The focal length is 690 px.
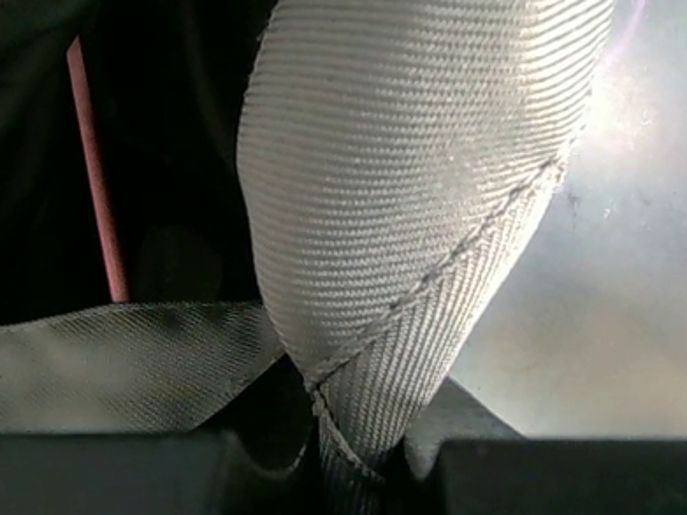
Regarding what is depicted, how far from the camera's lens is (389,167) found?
0.233ft

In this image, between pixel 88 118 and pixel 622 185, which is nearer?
pixel 88 118

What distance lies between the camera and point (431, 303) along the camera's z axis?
3.04 inches

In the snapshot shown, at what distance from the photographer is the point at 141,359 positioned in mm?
167

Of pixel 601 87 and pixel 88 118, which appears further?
pixel 601 87

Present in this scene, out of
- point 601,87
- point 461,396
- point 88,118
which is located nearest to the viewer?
point 461,396

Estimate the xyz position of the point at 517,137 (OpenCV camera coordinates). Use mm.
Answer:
(19, -13, 72)

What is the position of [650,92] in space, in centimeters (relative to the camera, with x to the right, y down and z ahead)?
(19.5, -10.5, 42.0)

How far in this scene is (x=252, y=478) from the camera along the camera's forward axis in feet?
0.128

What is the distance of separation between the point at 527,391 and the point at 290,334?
364 millimetres

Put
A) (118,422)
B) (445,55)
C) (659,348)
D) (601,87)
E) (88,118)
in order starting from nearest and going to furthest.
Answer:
(445,55) < (118,422) < (88,118) < (601,87) < (659,348)

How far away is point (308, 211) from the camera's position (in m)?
0.075

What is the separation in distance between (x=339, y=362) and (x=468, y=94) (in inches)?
1.34

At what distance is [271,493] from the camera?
46 millimetres

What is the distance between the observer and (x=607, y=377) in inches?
17.75

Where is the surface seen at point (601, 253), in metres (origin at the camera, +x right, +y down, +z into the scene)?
(0.164, -0.002, 0.427)

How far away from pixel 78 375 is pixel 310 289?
0.111m

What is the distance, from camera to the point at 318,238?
0.247 ft

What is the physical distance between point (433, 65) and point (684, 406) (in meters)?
0.512

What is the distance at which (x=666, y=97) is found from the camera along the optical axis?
42.8cm

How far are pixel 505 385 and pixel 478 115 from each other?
0.362 m

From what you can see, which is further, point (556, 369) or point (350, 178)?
point (556, 369)
